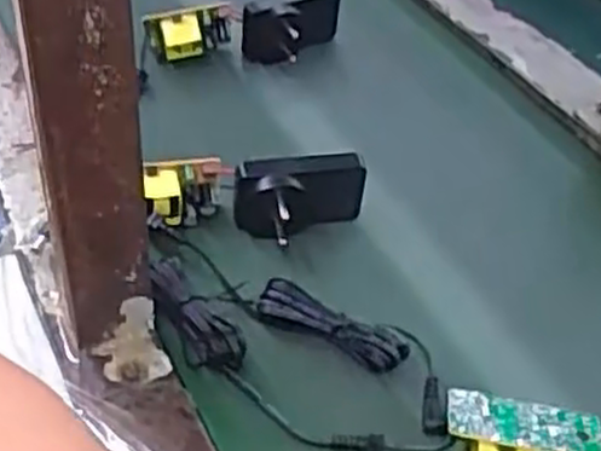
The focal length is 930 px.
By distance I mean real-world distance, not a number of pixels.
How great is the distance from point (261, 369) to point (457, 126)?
10.11 inches

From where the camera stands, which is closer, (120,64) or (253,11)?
(120,64)

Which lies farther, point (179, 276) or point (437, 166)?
point (437, 166)

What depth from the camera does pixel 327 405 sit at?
1.437 feet

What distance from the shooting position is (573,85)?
0.64m

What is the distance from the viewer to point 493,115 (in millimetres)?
636

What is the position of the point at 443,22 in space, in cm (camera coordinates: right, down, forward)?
(10.2, -14.8, 69.7)

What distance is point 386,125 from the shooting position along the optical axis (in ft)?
2.07

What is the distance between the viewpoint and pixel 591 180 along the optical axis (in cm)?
59.4

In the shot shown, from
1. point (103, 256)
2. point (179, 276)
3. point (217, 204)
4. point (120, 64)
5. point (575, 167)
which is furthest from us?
point (575, 167)

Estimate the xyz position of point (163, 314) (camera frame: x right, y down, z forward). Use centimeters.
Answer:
(-7.1, 4.6, 47.6)

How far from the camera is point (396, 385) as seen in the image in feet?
1.46

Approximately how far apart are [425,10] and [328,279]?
269 mm

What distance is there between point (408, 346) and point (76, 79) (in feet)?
0.70

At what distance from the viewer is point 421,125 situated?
0.64m

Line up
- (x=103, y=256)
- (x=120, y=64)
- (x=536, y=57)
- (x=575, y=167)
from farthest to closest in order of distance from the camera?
(x=536, y=57) > (x=575, y=167) > (x=103, y=256) > (x=120, y=64)

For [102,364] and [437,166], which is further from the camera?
[437,166]

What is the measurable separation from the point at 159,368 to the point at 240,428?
50mm

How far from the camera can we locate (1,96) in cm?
61.1

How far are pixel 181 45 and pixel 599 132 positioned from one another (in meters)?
0.28

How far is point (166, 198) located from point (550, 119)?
26.9 cm

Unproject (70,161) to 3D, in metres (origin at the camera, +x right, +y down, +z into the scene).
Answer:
(-0.095, -0.027, 0.378)

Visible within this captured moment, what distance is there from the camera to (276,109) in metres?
0.62
